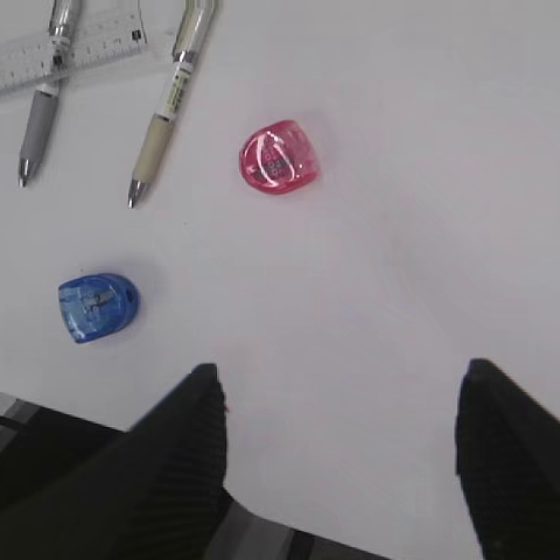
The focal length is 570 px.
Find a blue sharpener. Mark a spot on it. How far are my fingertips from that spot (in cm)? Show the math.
Where the fingertips would meet: pixel (337, 377), depth ≈ 12.1 cm
Blue sharpener: pixel (99, 306), depth ≈ 32.6 cm
Forward = object depth − fingertip depth = 32.6 − 12.1 = 20.5 cm
Right of the fingertips ≈ -13.6 cm
Down from the fingertips ≈ 0.2 cm
Distance = √(forward² + right² + down²) = √(20.5² + (-13.6)² + 0.2²) = 24.6 cm
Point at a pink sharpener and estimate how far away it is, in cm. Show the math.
Pixel: (279, 158)
Edge pixels: (242, 176), (311, 144)
Apparent size = √((311 − 242)² + (176 − 144)²) = 76 px
Actual size ≈ 4.3 cm
Distance = focal length × actual size ÷ apparent size = 570 × 4.3 ÷ 76 = 32.2 cm
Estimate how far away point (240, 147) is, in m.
0.335
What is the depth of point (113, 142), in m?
0.339
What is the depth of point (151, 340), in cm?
34.2
